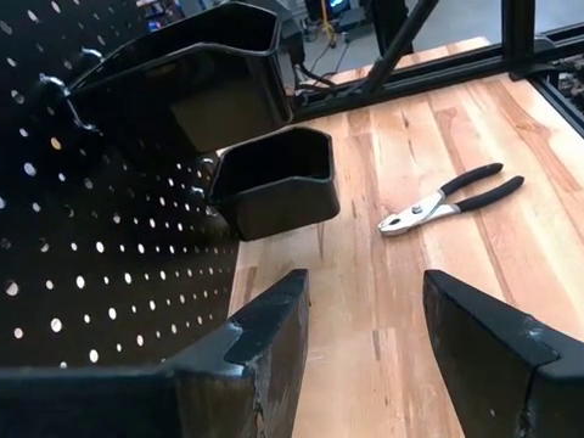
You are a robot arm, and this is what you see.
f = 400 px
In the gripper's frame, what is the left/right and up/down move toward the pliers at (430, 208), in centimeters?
To line the gripper up with the pliers at (430, 208) in its own frame, it should move 8.4 cm to the right and 6.6 cm down.
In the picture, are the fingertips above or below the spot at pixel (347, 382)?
The fingertips appear above the spot at pixel (347, 382) in the picture.
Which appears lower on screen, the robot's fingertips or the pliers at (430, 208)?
The robot's fingertips are lower in the image.
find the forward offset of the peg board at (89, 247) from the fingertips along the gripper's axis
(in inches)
Approximately 3.9 in.
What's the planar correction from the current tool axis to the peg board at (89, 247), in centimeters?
The sideways and vertical offset from the gripper's axis to the peg board at (89, 247) is 14.4 cm to the left and 3.0 cm down.
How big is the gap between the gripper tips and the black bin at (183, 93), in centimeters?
Around 16.1 cm to the black bin at (183, 93).
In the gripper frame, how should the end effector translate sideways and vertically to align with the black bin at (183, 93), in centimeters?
The alignment correction needed for the black bin at (183, 93) in gripper coordinates is 9.1 cm to the left and 4.9 cm up.
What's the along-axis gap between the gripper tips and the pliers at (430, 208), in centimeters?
Approx. 27.9 cm.
